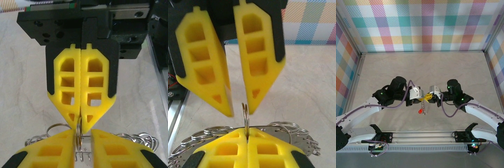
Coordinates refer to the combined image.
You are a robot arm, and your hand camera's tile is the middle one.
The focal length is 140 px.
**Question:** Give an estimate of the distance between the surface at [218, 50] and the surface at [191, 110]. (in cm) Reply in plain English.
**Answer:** I'd say 30.3 cm.

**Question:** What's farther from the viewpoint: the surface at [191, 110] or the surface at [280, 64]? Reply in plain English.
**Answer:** The farther one is the surface at [191, 110].

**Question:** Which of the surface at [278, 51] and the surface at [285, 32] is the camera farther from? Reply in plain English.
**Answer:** the surface at [285, 32]

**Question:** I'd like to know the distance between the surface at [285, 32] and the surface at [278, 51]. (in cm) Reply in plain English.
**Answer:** Around 67.9 cm, point to point.

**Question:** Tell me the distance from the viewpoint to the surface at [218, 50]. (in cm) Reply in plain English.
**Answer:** 8.3 cm or so.

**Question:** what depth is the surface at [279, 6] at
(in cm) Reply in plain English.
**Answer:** Estimated at 7.4 cm.

